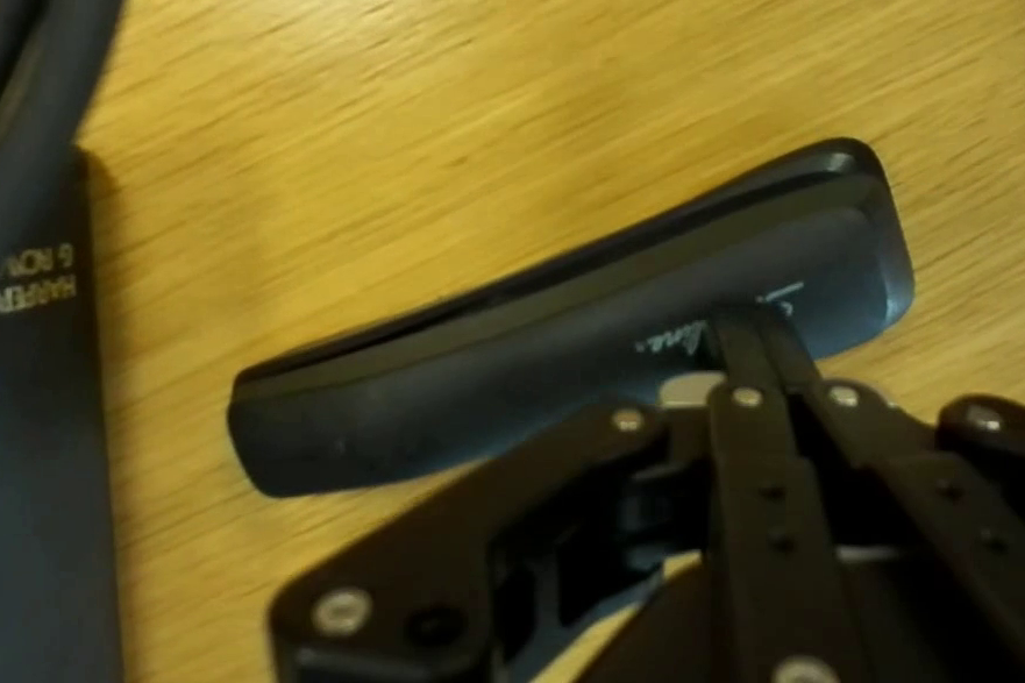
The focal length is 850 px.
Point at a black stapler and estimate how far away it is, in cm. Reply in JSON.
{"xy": [535, 356], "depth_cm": 17.9}
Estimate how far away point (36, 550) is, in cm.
19.6
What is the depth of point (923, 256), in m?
0.23
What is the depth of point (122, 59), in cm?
21.0
